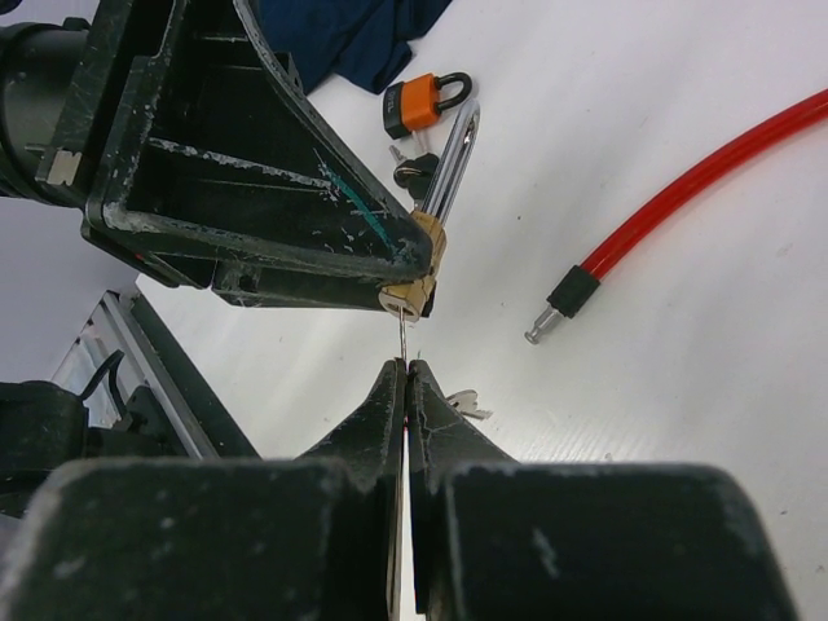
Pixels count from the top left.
(1) Give the true size of the small padlock seen at (412, 104) along its longest axis. A rough figure will do.
Solution: The true length of the small padlock seen at (412, 104), not its pixel size, is 71 millimeters.
